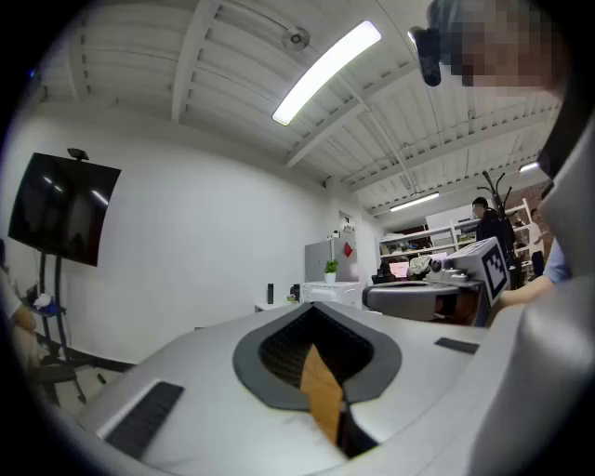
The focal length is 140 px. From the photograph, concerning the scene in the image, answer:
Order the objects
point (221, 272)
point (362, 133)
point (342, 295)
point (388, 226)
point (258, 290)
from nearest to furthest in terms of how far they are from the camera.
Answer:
1. point (342, 295)
2. point (221, 272)
3. point (258, 290)
4. point (362, 133)
5. point (388, 226)

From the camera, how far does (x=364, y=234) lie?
322.7 cm

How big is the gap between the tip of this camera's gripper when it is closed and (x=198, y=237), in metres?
1.420

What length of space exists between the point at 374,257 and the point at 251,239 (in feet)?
10.034

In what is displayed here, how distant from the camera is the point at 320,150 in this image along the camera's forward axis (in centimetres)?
193.4

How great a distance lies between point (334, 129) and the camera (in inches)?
54.61

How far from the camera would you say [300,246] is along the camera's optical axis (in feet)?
6.235

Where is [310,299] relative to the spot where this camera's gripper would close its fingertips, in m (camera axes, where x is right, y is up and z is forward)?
(0.031, -0.460, 0.913)

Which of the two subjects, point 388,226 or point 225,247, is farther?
point 388,226

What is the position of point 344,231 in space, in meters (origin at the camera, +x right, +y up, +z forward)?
(0.655, 0.028, 2.332)

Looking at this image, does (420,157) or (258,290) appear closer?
(258,290)

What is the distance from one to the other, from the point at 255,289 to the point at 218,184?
119.2 centimetres

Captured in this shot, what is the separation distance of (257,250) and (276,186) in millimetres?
910

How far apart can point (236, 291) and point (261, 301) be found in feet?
0.980

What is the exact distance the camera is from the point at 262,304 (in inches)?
51.74

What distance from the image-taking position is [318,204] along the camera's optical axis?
2330mm

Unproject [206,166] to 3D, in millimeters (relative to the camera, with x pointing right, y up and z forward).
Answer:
(-1076, 727, 1254)

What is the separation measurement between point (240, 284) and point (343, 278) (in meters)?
1.125

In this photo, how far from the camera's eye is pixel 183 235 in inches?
40.39

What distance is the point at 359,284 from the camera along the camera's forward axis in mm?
1045

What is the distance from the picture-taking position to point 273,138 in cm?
169.2

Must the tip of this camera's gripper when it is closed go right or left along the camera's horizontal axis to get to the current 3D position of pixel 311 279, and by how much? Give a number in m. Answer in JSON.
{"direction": "right", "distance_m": 0.069}

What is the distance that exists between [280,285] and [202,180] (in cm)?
144.3

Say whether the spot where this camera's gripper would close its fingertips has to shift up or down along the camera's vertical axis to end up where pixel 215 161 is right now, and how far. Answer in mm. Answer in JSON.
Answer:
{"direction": "up", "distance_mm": 874}

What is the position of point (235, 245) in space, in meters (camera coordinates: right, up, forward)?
(-0.715, -0.125, 1.337)

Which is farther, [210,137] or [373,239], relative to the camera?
[373,239]

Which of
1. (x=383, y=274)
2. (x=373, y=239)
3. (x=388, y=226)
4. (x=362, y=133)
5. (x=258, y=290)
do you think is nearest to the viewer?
(x=258, y=290)
